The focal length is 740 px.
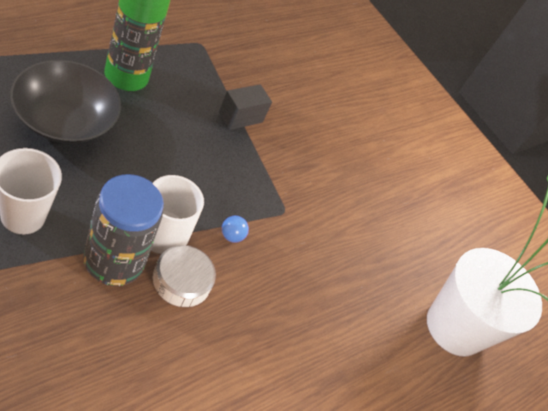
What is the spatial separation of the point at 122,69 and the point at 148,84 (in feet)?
0.230

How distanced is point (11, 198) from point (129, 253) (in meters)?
0.166

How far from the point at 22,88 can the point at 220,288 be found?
0.436m

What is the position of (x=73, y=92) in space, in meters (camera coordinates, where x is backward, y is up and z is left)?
(-1.188, 0.182, 0.325)

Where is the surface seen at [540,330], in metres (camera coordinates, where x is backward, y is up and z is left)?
(-1.233, -0.204, -0.435)

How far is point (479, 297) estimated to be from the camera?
3.484ft

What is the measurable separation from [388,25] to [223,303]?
0.812m

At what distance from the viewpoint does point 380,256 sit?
1.213 meters

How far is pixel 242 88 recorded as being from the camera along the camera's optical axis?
125.7cm

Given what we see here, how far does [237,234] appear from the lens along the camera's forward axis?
1104 mm

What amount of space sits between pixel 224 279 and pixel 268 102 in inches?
13.24

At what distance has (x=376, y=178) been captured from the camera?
1314 mm

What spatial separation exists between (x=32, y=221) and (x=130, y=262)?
15.0cm

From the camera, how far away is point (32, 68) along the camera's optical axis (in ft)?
3.749

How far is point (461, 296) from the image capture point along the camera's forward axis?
1054mm

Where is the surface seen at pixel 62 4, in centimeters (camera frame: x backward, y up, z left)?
(-131.3, 35.9, 37.7)

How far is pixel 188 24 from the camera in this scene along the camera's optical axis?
1391 millimetres

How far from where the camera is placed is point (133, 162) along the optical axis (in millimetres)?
1158
